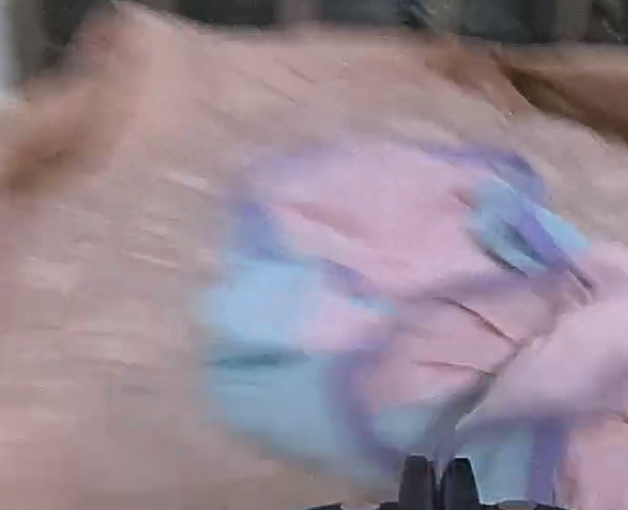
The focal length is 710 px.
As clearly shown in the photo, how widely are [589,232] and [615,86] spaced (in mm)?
187

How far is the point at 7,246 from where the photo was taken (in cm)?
39.8

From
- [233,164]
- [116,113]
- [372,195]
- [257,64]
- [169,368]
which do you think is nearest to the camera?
[169,368]

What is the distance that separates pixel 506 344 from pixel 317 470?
10.5cm

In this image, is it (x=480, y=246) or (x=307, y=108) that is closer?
(x=480, y=246)

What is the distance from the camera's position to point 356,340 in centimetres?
30.8

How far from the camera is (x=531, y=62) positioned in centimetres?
56.7

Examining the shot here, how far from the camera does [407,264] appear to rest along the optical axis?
36.2 centimetres

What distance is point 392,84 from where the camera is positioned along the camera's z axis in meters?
0.614

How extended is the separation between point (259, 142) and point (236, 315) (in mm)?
218

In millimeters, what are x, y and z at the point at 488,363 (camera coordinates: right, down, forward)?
(71, 45, 285)

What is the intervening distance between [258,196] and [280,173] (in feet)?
0.120

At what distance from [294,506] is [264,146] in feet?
1.076

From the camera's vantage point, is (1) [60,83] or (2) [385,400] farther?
(1) [60,83]

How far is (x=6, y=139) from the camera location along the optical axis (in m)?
0.434

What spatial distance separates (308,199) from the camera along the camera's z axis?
433 mm

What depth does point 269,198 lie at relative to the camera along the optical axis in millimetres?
438

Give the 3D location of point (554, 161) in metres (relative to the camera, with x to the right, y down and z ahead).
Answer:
(0.165, -0.067, 0.472)

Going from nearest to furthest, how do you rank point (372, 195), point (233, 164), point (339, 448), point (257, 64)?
1. point (339, 448)
2. point (372, 195)
3. point (233, 164)
4. point (257, 64)

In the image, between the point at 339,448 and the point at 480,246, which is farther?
the point at 480,246

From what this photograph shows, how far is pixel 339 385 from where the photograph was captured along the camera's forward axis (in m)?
0.282

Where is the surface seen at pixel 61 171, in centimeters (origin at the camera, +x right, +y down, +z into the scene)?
(-18.7, -6.2, 49.9)

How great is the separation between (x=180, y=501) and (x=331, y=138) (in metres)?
0.337
